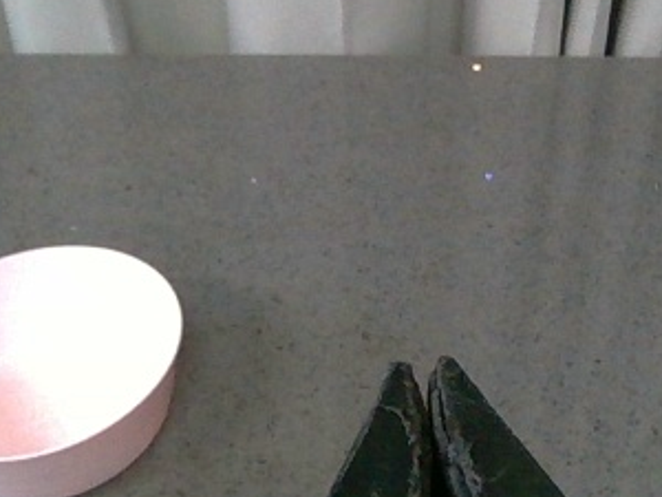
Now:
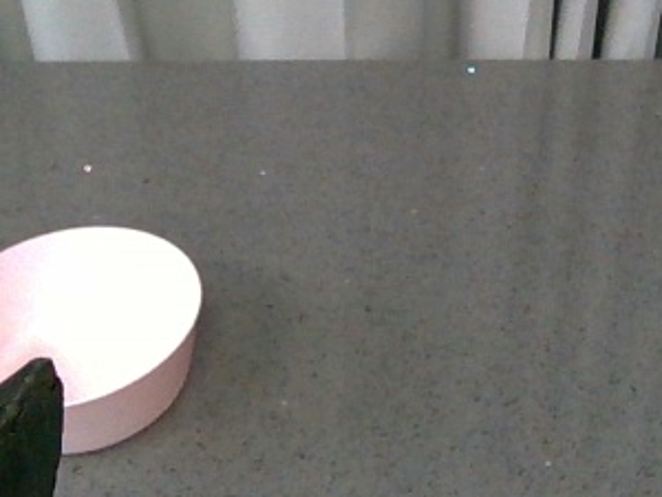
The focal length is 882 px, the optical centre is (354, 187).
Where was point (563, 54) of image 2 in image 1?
[575, 50]
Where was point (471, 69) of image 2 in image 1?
[476, 66]
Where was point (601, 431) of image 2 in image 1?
[620, 480]
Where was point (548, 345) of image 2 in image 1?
[561, 379]
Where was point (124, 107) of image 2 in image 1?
[108, 105]
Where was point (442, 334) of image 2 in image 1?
hidden
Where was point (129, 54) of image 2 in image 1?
[113, 46]
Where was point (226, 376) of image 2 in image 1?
[209, 412]
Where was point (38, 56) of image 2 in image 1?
[17, 48]
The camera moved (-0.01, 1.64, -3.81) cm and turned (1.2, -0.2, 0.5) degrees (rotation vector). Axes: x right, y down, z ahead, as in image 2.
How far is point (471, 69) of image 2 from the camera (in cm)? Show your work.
In image 1: (476, 66)
Lens distortion: small
With the camera's turn undone = (476, 66) rotated by (-1.2, 0.2, -0.5) degrees = (478, 84)
Disparity in y = 84 - 69 = 15 px
Pixels from centre = 84 - 187 = -103 px
Depth = (focal length × move down - pixels from centre × move ahead) / disparity = (882 × 1.64 - (-103) × (-3.81)) / 15 = (1446.48 - 392.43) / 15 = 1054.05 / 15 = 70.3 cm
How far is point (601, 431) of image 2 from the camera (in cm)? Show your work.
In image 1: (620, 480)
Lens distortion: small
With the camera's turn undone = (620, 480) rotated by (-1.2, 0.2, -0.5) degrees = (628, 499)
Disparity in y = 499 - 431 = 68 px
Pixels from centre = 499 - 187 = 312 px
Depth = (focal length × move down - pixels from centre × move ahead) / disparity = (882 × 1.64 - 312 × (-3.81)) / 68 = (1446.48 - (-1188.72)) / 68 = 2635.2 / 68 = 38.8 cm
